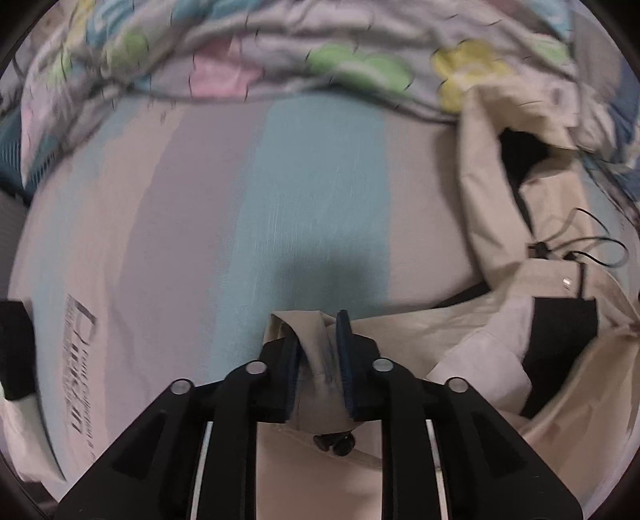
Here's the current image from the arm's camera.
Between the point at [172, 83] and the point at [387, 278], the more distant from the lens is the point at [172, 83].
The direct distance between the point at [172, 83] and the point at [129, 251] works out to eleven inches.
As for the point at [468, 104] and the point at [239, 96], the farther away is the point at [239, 96].
